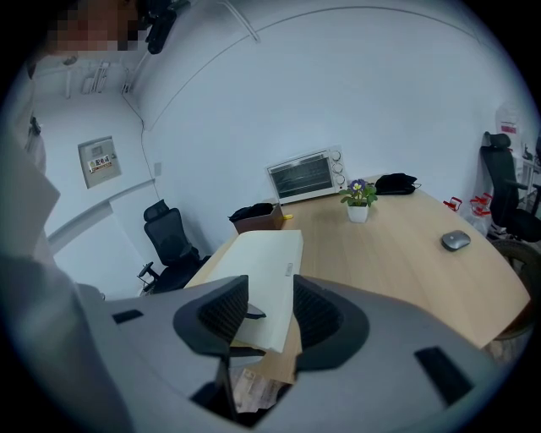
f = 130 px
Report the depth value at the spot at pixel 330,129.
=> 28.0 inches.
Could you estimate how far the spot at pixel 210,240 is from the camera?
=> 65.6 inches.
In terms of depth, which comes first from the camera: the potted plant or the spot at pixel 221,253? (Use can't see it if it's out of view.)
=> The potted plant.
